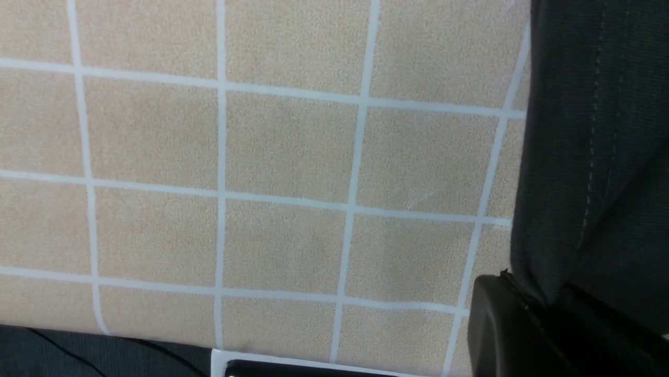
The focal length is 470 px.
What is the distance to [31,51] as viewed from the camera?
0.518 feet

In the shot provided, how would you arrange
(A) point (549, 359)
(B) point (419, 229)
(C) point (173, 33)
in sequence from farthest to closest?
(B) point (419, 229) > (C) point (173, 33) > (A) point (549, 359)

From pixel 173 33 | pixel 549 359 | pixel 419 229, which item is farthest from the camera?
pixel 419 229

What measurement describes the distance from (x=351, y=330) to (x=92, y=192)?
0.375 ft

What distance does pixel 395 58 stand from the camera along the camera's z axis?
0.513ft

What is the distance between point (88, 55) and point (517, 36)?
14.1 centimetres

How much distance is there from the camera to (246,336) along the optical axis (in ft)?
0.653

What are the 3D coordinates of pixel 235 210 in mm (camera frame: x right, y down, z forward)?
(-38, 6, 178)

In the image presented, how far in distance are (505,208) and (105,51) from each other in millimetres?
150

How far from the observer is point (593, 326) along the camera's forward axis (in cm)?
9.3

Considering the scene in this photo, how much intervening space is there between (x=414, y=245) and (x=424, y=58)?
6.9cm

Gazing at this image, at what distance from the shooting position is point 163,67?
15.9cm

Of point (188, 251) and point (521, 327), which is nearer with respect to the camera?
point (521, 327)

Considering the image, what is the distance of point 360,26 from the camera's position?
15.3 cm

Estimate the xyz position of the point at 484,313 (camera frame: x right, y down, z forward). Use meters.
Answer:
(0.033, 0.027, 0.107)

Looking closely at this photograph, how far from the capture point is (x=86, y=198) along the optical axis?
0.177m

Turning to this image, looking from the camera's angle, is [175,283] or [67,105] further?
[175,283]

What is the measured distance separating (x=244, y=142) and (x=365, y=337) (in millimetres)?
95

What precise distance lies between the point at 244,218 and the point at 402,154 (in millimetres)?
63

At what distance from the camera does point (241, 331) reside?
0.198m

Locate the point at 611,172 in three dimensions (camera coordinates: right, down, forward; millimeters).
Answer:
(76, -6, 131)

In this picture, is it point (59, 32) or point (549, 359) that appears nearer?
point (549, 359)

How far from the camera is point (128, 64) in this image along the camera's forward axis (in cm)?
15.9
